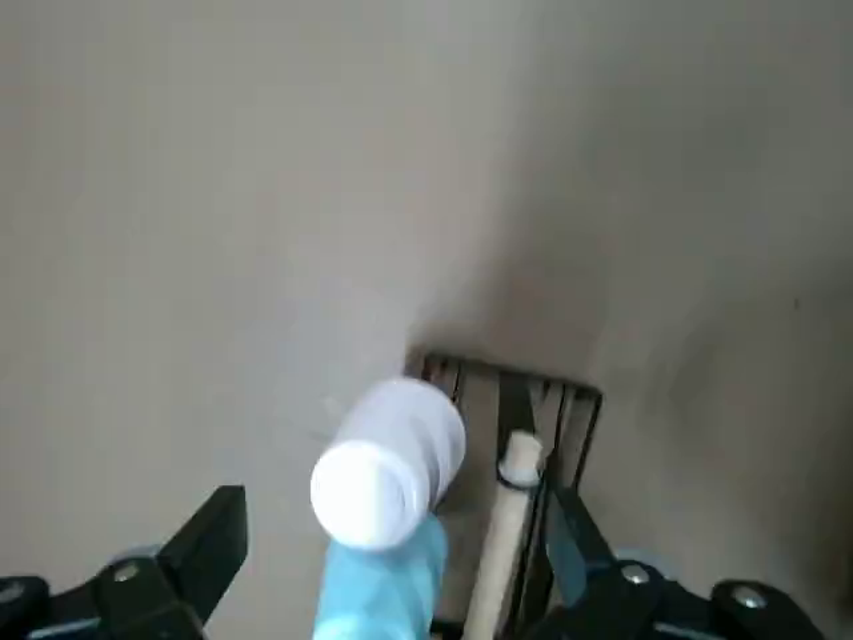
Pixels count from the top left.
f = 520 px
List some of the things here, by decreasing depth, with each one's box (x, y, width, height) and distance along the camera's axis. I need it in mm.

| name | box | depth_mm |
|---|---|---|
| black wire rack | [420, 352, 182, 288] | 389 |
| blue bottle with white cap | [313, 515, 135, 125] | 264 |
| beige wooden stick | [462, 431, 80, 209] | 212 |

